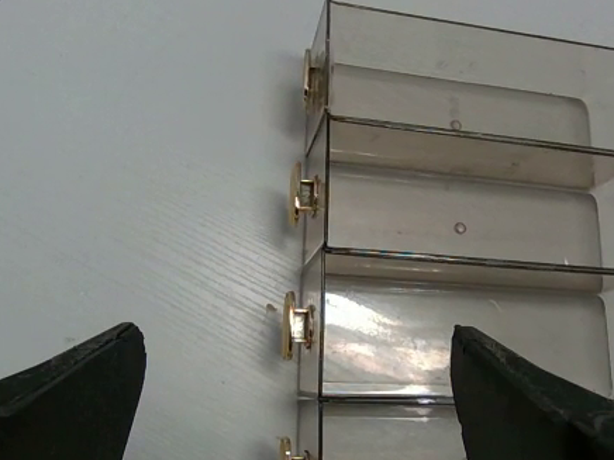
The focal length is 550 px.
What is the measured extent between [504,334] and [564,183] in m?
0.124

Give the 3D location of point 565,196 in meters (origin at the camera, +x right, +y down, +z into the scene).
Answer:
(0.192, -0.025, 0.410)

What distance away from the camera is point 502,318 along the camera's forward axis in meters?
0.372

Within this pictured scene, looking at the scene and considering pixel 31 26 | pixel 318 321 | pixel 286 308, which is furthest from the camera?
pixel 31 26

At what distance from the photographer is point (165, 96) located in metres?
0.376

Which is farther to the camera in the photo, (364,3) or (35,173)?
(364,3)

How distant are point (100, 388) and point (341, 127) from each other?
0.807 feet

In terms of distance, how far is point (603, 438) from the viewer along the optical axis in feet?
0.230

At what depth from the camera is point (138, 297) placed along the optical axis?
33.6 centimetres

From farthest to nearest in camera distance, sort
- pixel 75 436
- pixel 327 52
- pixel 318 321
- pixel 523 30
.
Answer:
pixel 523 30, pixel 327 52, pixel 318 321, pixel 75 436

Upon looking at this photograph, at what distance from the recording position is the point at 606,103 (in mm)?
426

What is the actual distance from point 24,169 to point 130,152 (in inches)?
2.52

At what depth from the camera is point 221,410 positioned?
325mm

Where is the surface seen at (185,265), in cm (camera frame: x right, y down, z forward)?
(-7.6, 2.2, 34.6)

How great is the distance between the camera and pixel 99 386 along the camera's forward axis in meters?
0.118

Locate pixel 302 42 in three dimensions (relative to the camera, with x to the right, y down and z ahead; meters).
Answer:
(-0.003, -0.133, 0.407)

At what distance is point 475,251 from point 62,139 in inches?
11.13

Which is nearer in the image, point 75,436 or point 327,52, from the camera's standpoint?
point 75,436

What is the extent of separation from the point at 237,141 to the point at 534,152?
19.5 centimetres

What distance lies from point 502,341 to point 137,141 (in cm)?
27.6

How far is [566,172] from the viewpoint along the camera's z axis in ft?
1.277

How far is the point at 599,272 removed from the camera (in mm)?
337

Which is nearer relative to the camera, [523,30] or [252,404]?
[252,404]
